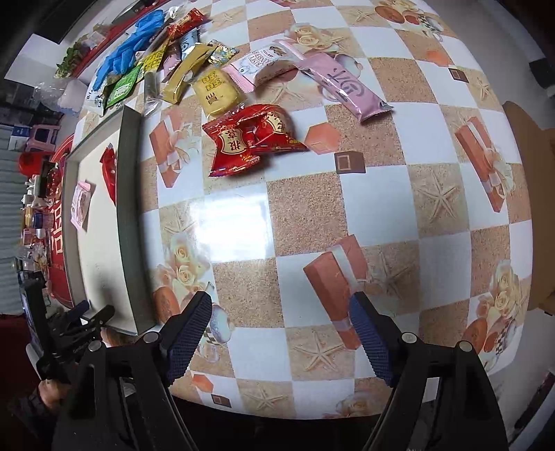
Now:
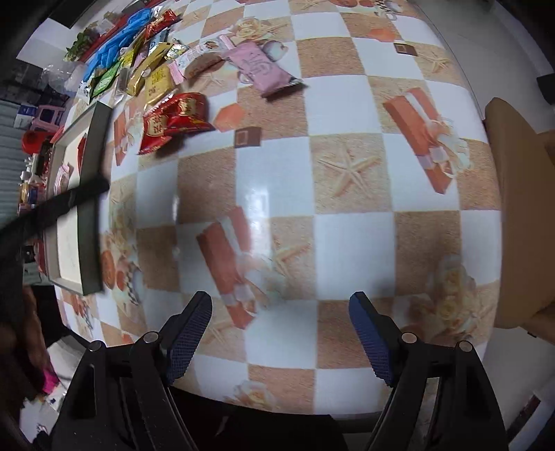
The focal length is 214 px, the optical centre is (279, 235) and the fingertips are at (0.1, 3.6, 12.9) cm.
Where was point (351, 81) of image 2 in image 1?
[428, 109]
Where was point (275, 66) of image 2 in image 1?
[365, 87]
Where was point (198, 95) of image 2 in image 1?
[280, 108]
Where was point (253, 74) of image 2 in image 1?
[345, 93]
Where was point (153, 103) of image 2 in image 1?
[217, 113]
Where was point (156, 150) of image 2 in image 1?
[237, 171]
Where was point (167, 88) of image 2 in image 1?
[235, 96]
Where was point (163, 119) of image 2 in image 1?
[238, 134]
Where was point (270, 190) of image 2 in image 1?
[379, 218]
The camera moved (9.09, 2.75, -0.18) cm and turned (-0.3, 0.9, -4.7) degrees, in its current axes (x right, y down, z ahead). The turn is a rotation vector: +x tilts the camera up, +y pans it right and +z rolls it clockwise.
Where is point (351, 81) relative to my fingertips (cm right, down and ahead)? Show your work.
In image 1: (428, 109)
Lens distortion: too large to triangulate
Depth by eye ≈ 14.9 cm
Right of the camera ≈ 6.5 cm
Down from the camera ≈ -14.1 cm
Offset = (right, down, depth) − fingertips = (6.5, -14.1, 14.9) − (0.1, 3.6, 12.9) = (6.4, -17.7, 2.0) cm
If I closed now, would that point be between the fingertips? no
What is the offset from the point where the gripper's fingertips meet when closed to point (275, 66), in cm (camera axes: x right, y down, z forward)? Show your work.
In image 1: (365, 87)
Lens distortion: too large to triangulate
Depth by eye ≈ 15.2 cm
Right of the camera ≈ -0.4 cm
Down from the camera ≈ -15.6 cm
Offset = (right, down, depth) − fingertips = (-0.4, -15.6, 15.2) − (0.1, 3.6, 12.9) = (-0.5, -19.2, 2.3) cm
If I closed now, would that point be between the fingertips? no
